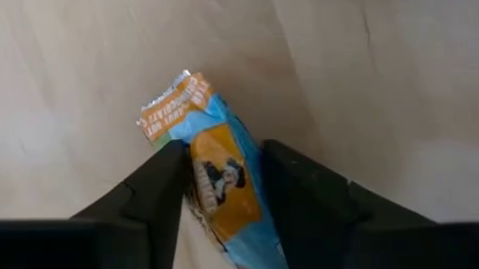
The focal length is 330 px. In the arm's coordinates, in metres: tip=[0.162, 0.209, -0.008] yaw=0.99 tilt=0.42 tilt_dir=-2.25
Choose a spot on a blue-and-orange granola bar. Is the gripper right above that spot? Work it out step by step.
Blue-and-orange granola bar: at (215, 165)
Where the gripper would land: (223, 152)
Offset right in the picture ≈ 0.004 m
Offset up in the picture ≈ 0.006 m (measured in the arm's xy plane; from this camera angle, the point appears below the landing spot)
Picture right, in the arm's axes = (cos(yaw), sin(yaw)) = (cos(0.99), sin(0.99)) = (0.549, 0.836)
Picture up, in the arm's axes = (-sin(yaw), cos(yaw)) = (-0.836, 0.549)
Move = offset right × picture right + offset up × picture up = 0.004 × (0.549, 0.836) + 0.006 × (-0.836, 0.549) = (-0.003, 0.007) m
Target = tip + move = (0.162, 0.209) + (-0.003, 0.007) = (0.159, 0.216) m
Length of the move = √((-0.003)² + 0.007²) = 0.008 m
Lined up (within 0.02 m)? 0.008 < 0.02, so yes
